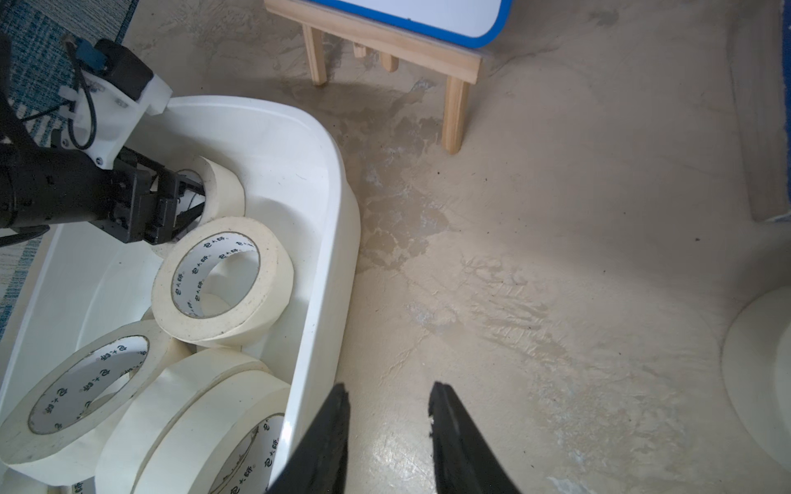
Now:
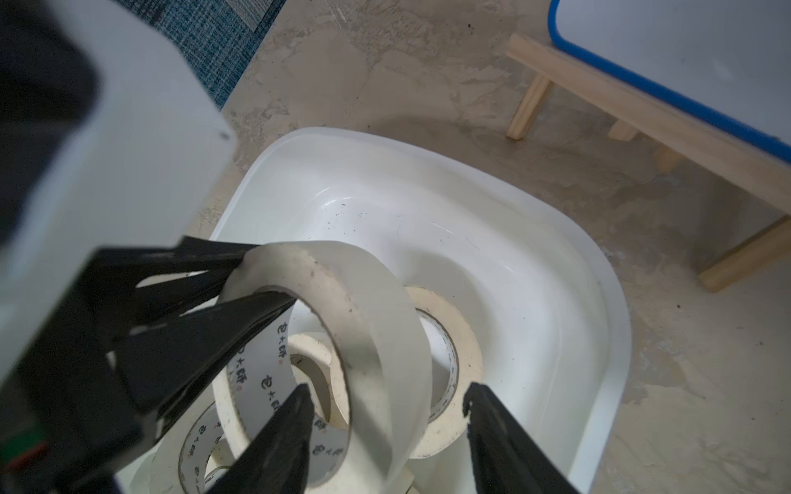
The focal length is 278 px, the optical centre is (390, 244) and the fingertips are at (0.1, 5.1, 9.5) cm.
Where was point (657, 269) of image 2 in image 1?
[423, 152]
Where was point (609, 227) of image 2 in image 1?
[391, 131]
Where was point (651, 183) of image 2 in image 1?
[412, 91]
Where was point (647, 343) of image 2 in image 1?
[423, 206]
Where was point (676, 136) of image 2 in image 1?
[365, 36]
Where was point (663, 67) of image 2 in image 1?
out of view
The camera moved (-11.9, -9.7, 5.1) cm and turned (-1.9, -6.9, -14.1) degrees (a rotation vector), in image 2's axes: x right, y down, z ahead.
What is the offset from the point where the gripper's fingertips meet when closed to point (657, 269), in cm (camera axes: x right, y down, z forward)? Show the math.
Match in image 1: (423, 152)
Lens distortion: small
Corrected for the turn = (423, 152) rotated by (1.9, 6.9, 14.1) degrees = (482, 155)
Parallax in x = 482 − 657 = -175 px
Pixels from centre = 482 − 390 = 92 px
Depth = (focal length × move right − pixels from centre × move ahead) ÷ parallax = (278 × (-11.9) − 92 × 5.1) ÷ (-175) = (-3308.2 − 469.2) ÷ (-175) = -3777.4 ÷ (-175) = 21.6 cm
Right of the camera ≈ 20.8 cm
Down from the camera ≈ 1.8 cm
From the fingertips = (right, down, depth) − fingertips = (20.8, 1.8, 21.6) − (0.1, 5.1, 9.5) = (20.7, -3.3, 12.1) cm
Is that point where the fingertips would close? no
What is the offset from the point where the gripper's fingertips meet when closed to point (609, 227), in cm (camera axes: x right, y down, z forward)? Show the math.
Match in image 1: (391, 131)
Lens distortion: small
Corrected for the turn = (391, 131) rotated by (1.9, 6.9, 14.1) degrees = (454, 126)
Parallax in x = 454 − 609 = -155 px
Pixels from centre = 454 − 390 = 64 px
Depth = (focal length × move right − pixels from centre × move ahead) ÷ parallax = (278 × (-11.9) − 64 × 5.1) ÷ (-155) = (-3308.2 − 326.4) ÷ (-155) = -3634.6 ÷ (-155) = 23.4 cm
Right of the camera ≈ 18.5 cm
Down from the camera ≈ -1.3 cm
From the fingertips = (right, down, depth) − fingertips = (18.5, -1.3, 23.4) − (0.1, 5.1, 9.5) = (18.4, -6.4, 13.9) cm
Is that point where the fingertips would close? no
